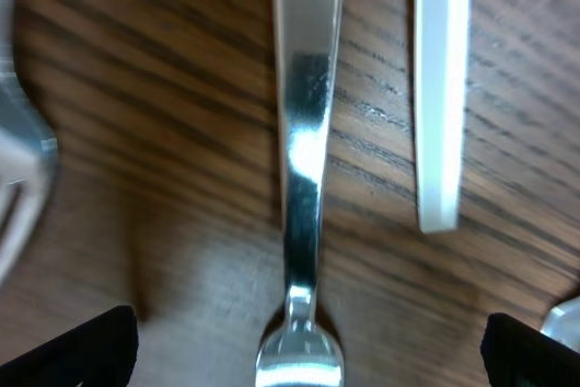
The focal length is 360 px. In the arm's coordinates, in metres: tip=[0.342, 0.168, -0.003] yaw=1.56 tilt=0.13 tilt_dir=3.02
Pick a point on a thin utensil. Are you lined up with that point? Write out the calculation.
Thin utensil: pixel (300, 367)
Spot straight below the gripper: (308, 324)
Error right in the picture ≈ -0.002 m
Error up in the picture ≈ -0.013 m
Picture right, in the arm's axes = (cos(yaw), sin(yaw)) = (cos(1.56), sin(1.56)) = (0.011, 1.000)
Picture up, in the arm's axes = (-sin(yaw), cos(yaw)) = (-1.000, 0.011)
Move = error right × picture right + error up × picture up = -0.002 × (0.011, 1.000) + (-0.013) × (-1.000, 0.011) = (0.013, -0.002) m
Goal = tip + move = (0.342, 0.168) + (0.013, -0.002) = (0.355, 0.166) m
Distance to move = √(0.013² + (-0.002)²) = 0.013 m
Lined up (within 0.02 m)? 0.013 < 0.02, so yes
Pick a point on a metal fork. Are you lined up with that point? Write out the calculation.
Metal fork: pixel (8, 138)
Spot straight below the gripper: (308, 324)
Error right in the picture ≈ -0.070 m
Error up in the picture ≈ 0.048 m
Picture right, in the arm's axes = (cos(yaw), sin(yaw)) = (cos(1.56), sin(1.56)) = (0.011, 1.000)
Picture up, in the arm's axes = (-sin(yaw), cos(yaw)) = (-1.000, 0.011)
Move = error right × picture right + error up × picture up = -0.070 × (0.011, 1.000) + 0.048 × (-1.000, 0.011) = (-0.049, -0.069) m
Goal = tip + move = (0.342, 0.168) + (-0.049, -0.069) = (0.293, 0.099) m
Distance to move = √((-0.049)² + (-0.069)²) = 0.085 m
Lined up (within 0.02 m)? 0.085 ≥ 0.02, so no
